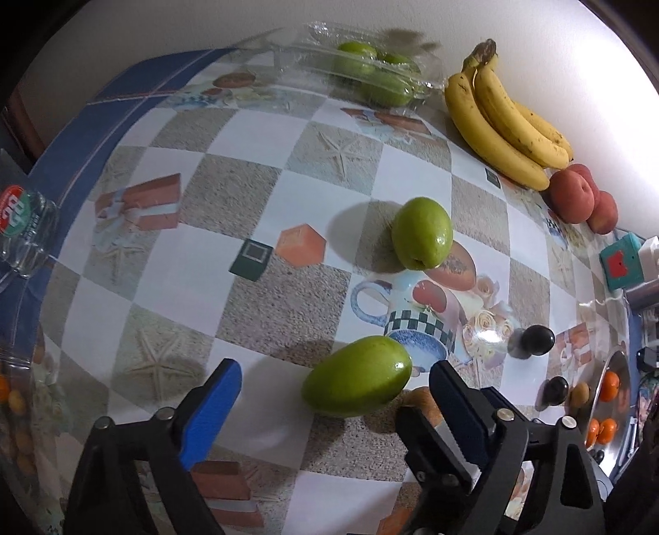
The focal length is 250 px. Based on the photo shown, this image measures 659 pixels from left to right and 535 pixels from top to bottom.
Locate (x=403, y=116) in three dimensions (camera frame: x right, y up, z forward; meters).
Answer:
(0.075, 0.185, 0.216)

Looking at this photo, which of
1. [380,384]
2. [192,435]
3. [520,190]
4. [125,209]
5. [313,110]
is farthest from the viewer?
[520,190]

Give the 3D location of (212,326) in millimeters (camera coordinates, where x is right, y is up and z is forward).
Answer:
(-70, -21, 134)

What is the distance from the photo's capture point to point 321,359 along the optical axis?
14.0cm

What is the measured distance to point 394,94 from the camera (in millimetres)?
189

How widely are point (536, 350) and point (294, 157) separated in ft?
0.790

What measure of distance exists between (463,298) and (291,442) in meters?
0.148

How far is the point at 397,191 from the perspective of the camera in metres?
0.179

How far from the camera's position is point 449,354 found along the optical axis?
15.2 cm

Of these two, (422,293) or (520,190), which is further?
(520,190)

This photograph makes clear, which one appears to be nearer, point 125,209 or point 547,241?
point 125,209

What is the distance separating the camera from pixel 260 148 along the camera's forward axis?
0.168 m

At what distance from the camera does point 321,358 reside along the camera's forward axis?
0.140 metres

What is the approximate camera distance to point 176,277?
0.448 feet

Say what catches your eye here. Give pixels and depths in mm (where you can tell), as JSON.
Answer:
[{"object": "glass", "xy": [24, 230]}, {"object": "teal box", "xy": [621, 263]}, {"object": "long green fruit", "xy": [356, 377], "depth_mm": 107}, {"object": "metal tray", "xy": [621, 362]}]

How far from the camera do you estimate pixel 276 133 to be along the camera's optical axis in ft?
0.572

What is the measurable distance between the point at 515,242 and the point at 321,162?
187 millimetres

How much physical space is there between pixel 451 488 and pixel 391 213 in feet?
0.551
